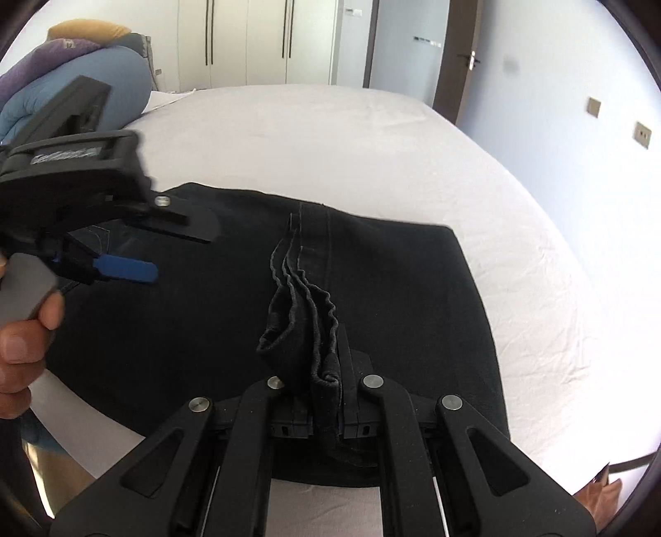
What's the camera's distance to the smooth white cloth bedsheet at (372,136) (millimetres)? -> 456 mm.
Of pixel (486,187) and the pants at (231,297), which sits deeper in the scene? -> Looks like pixel (486,187).
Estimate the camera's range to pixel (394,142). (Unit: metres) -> Maybe 0.440 m.
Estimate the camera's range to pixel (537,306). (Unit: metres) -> Approximately 0.175 m.
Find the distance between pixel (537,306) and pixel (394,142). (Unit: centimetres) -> It comes to 39.1 cm.
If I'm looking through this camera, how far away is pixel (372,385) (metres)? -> Maybe 0.083 m.
